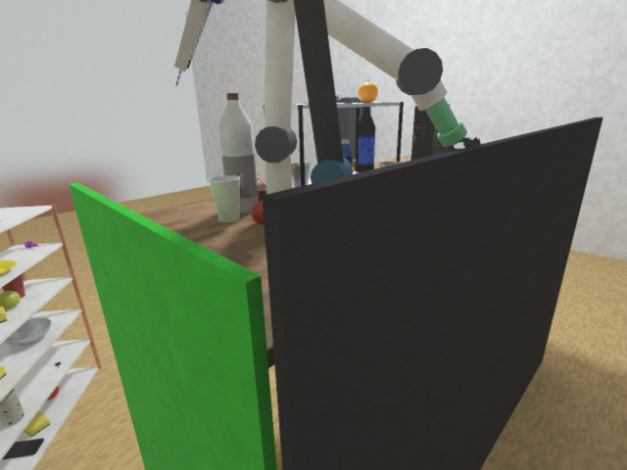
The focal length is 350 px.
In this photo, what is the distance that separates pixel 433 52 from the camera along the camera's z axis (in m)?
0.71

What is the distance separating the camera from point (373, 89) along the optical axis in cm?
117.8

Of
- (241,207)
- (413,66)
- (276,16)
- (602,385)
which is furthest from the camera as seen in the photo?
(602,385)

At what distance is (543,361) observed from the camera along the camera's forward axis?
175.2cm

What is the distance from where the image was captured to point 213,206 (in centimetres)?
106.2

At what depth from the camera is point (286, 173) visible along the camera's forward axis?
91.5 centimetres

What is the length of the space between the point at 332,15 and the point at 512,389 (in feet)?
4.58

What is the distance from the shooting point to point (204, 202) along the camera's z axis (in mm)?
1108

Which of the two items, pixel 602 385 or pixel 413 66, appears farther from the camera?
pixel 602 385

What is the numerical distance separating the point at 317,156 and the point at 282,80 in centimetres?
32.6

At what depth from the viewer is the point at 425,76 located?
73.2cm

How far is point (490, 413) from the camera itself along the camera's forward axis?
3.757 feet

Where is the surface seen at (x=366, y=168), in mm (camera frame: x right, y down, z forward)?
(222, -275, 1472)

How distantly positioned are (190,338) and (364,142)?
3.653ft

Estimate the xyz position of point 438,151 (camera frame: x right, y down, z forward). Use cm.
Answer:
(36.8, -24.7, 104.4)

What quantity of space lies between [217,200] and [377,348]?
0.57m

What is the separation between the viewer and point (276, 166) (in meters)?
0.90

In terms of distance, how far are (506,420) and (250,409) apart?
53.55 inches

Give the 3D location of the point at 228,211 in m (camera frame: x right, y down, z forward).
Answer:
(-0.215, -0.061, 0.899)

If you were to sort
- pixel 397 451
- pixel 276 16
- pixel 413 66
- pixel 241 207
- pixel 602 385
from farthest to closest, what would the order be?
pixel 602 385 > pixel 241 207 > pixel 276 16 > pixel 413 66 > pixel 397 451

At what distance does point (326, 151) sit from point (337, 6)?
0.38 metres

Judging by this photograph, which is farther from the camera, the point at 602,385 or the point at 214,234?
the point at 602,385
